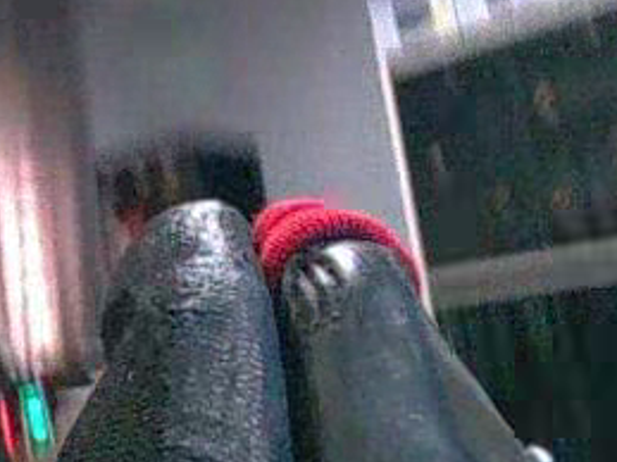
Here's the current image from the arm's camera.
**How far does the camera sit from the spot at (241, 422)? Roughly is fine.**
7 centimeters

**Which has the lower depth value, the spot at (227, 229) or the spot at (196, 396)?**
The spot at (196, 396)

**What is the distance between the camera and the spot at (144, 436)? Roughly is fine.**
6 centimeters

